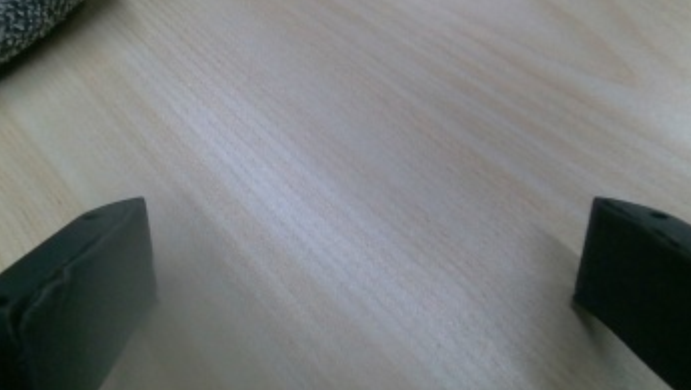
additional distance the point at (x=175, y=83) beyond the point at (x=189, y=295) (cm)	2.4
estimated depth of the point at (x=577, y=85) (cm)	12.5
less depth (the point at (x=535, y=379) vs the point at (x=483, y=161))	point at (x=535, y=379)
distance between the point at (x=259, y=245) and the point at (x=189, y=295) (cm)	1.9
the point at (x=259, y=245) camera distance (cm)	10.3
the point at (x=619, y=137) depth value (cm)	11.8
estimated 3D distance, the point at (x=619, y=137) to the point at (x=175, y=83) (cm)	12.3
